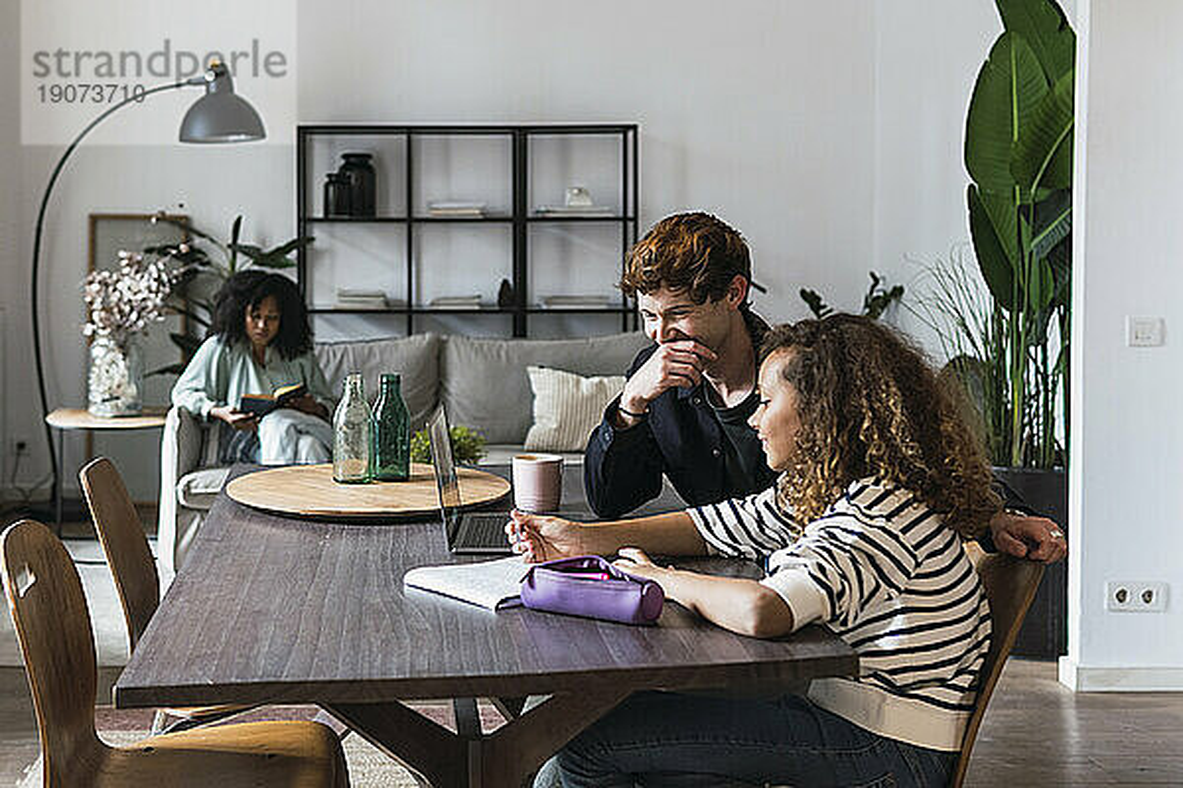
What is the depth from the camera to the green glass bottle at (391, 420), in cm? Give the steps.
Opposite edges: (392, 372), (391, 481)
Physical span parallel to the image plane: about 21.3 cm
Span in pixels = sqrt((392 - 391)^2 + (481 - 372)^2) = 109 px
Focal length: about 1480 px
Depth = focal length * physical span / span in pixels = 1480 * 21.3 / 109 = 289.2 cm
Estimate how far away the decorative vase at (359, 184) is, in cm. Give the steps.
Opposite edges: (357, 152), (360, 218)
Physical span parallel to the image plane: about 29.4 cm
Span in pixels = sqrt((360 - 357)^2 + (218 - 152)^2) = 66 px
Depth = focal length * physical span / span in pixels = 1480 * 29.4 / 66 = 659.3 cm
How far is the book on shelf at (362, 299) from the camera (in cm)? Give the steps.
Opposite edges: (334, 299), (389, 300)
Physical span parallel to the image plane: about 24.5 cm
Span in pixels = sqrt((389 - 334)^2 + (300 - 299)^2) = 55 px
Depth = focal length * physical span / span in pixels = 1480 * 24.5 / 55 = 659.3 cm
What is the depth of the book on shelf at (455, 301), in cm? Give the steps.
Opposite edges: (429, 302), (482, 302)
Physical span parallel to the image plane: about 24.0 cm
Span in pixels = 482 - 429 = 53 px
Depth = focal length * physical span / span in pixels = 1480 * 24.0 / 53 = 670.2 cm
